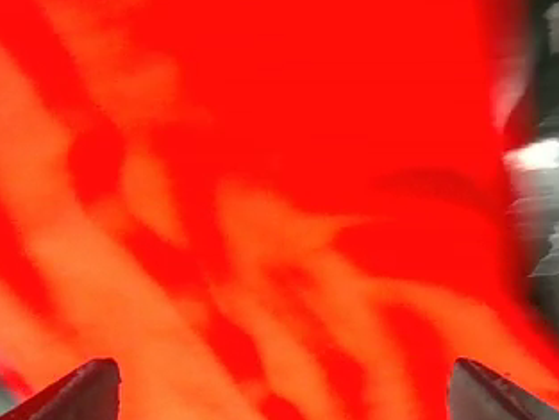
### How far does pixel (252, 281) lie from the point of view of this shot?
0.23 m.

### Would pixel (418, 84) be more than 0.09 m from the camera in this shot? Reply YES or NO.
YES.

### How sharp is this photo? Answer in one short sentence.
The photo is quite blurry, with soft edges and little fine detail.

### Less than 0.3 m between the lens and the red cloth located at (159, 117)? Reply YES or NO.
YES.

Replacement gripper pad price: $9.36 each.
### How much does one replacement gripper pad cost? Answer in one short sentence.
One replacement gripper pad costs $9.36.

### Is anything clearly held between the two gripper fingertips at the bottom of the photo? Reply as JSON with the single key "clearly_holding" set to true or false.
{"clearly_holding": false}

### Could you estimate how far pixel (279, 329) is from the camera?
0.23 m.

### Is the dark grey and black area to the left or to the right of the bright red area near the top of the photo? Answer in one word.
Right

